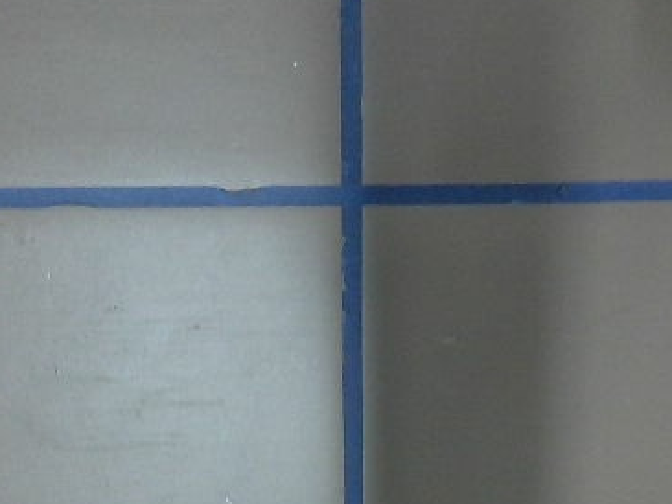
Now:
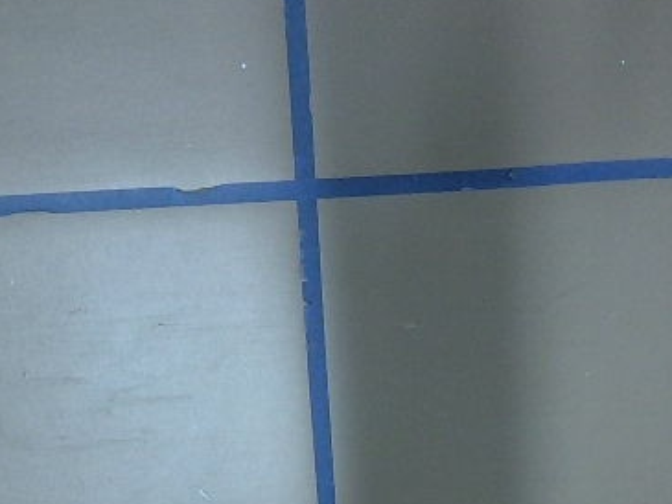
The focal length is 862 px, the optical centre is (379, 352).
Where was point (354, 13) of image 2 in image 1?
[410, 19]
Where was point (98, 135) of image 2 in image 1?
[144, 131]
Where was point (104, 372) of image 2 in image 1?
[135, 372]
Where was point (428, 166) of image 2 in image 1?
[477, 178]
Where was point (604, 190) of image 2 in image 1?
[657, 211]
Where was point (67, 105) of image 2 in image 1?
[114, 100]
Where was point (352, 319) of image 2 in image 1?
[391, 330]
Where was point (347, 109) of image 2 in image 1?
[397, 116]
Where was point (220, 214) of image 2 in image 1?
[262, 217]
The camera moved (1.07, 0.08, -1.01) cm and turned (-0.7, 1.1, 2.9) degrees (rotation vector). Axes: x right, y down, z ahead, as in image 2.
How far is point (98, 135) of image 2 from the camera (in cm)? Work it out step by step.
In image 1: (144, 131)
Lens distortion: small
With the camera's turn undone = (144, 131) rotated by (0.7, -1.1, -2.9) degrees = (114, 131)
Disparity in x = 114 - 98 = 16 px
Pixels from centre = 114 - 379 = -265 px
Depth = (focal length · move right - pixels from centre · move ahead) / disparity = (862 · 1.07 - (-265) · (-1.01)) / 16 = (922.34 - 267.65) / 16 = 654.69 / 16 = 40.9 cm
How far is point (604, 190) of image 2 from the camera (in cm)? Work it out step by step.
In image 1: (657, 211)
Lens distortion: small
With the camera's turn undone = (657, 211) rotated by (0.7, -1.1, -2.9) degrees = (632, 188)
Disparity in x = 632 - 604 = 28 px
Pixels from centre = 632 - 379 = 253 px
Depth = (focal length · move right - pixels from centre · move ahead) / disparity = (862 · 1.07 - 253 · (-1.01)) / 28 = (922.34 - (-255.53)) / 28 = 1177.87 / 28 = 42.1 cm
